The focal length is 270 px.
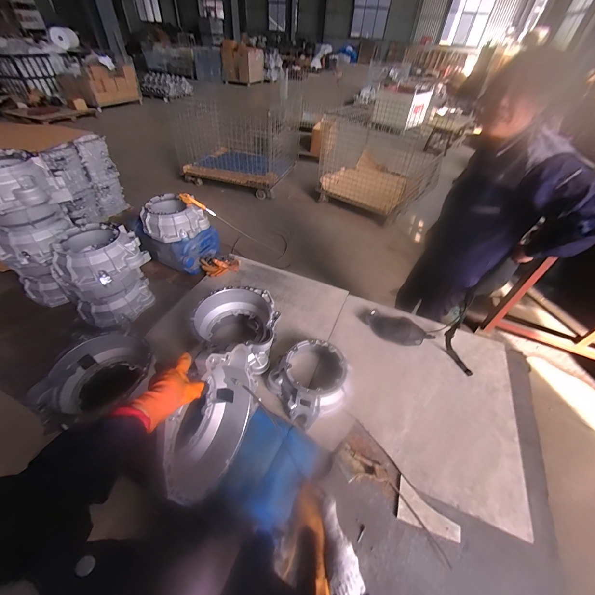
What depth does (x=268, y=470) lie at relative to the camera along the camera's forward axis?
0.739 metres

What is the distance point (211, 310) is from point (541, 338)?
2.397 meters

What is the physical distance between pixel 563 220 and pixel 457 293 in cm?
46.7

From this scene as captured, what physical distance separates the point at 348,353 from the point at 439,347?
1.484 ft

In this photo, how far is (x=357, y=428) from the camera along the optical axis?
103.2cm

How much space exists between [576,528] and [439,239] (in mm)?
1782

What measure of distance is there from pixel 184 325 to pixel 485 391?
5.007ft

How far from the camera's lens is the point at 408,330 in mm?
1356

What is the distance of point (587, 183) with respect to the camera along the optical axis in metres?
0.776

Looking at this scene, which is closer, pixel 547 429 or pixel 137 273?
pixel 137 273

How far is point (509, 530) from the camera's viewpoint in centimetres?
85.6

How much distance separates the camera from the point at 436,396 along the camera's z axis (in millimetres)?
1157

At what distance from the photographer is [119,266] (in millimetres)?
1253

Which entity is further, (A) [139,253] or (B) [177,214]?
(B) [177,214]

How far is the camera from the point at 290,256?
8.334ft

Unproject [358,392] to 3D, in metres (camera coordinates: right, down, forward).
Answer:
(0.266, 0.413, 1.180)

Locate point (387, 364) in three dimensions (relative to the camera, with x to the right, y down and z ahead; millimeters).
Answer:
(426, 317, 1275)

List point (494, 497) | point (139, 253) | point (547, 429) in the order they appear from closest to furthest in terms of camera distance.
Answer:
point (494, 497)
point (139, 253)
point (547, 429)

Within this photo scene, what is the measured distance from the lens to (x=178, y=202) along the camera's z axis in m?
1.639

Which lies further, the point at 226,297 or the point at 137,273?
the point at 137,273

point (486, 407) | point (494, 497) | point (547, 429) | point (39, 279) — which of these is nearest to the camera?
point (494, 497)

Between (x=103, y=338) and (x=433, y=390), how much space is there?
4.530 feet

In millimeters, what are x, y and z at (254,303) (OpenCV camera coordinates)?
(-198, 28, 1239)
